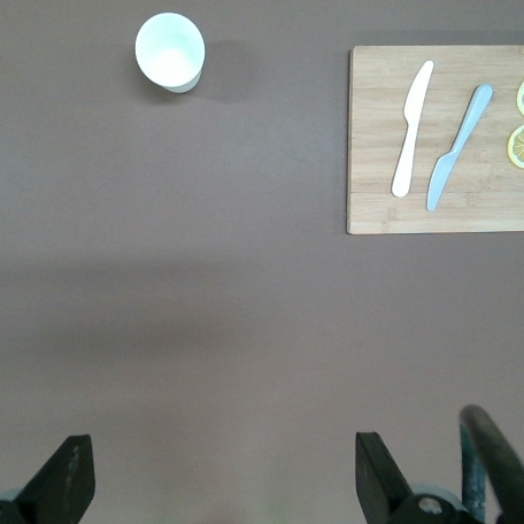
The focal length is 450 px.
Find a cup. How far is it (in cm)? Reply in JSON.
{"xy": [170, 45], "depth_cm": 49.8}
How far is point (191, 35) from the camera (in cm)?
48.4
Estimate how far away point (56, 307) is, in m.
0.615
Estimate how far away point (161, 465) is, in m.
0.666
